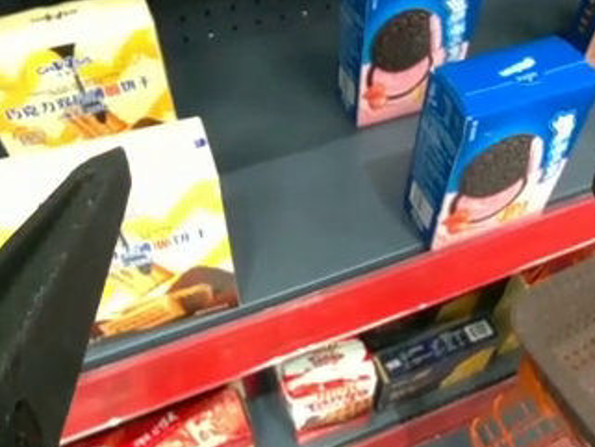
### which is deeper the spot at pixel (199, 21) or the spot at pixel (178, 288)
the spot at pixel (199, 21)

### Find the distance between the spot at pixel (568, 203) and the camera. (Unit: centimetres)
49.7 cm

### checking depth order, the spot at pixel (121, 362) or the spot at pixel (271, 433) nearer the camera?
the spot at pixel (121, 362)

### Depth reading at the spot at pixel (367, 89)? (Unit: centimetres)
51.9 cm

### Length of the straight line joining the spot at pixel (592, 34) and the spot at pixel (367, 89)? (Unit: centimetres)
23.5 cm

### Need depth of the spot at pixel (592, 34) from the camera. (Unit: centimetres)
56.1 cm

